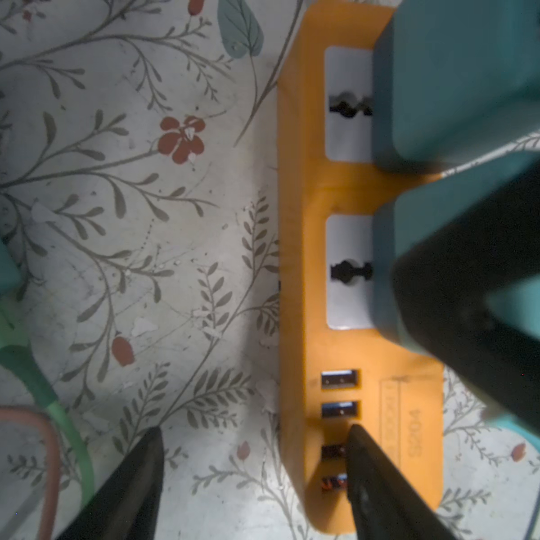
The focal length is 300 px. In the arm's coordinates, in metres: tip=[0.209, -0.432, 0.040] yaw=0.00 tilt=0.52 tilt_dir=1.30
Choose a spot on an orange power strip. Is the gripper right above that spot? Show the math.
Orange power strip: at (301, 197)
Where the gripper would land: (242, 406)
Gap right in the picture ≈ 0.014 m
Gap up in the picture ≈ 0.071 m
Picture right, in the arm's axes = (cos(yaw), sin(yaw)) = (cos(0.00), sin(0.00)) = (1.000, 0.000)
Picture up, in the arm's axes = (-sin(yaw), cos(yaw)) = (0.000, 1.000)
Move = gap right · picture right + gap up · picture up = 0.014 · (1.000, 0.000) + 0.071 · (0.000, 1.000) = (0.014, 0.071) m
New position = tip + move = (0.209, -0.432) + (0.014, 0.071) = (0.223, -0.361) m
Length of the move = √(0.014² + 0.071²) = 0.072 m
Lined up (within 0.02 m)? 0.072 ≥ 0.02, so no
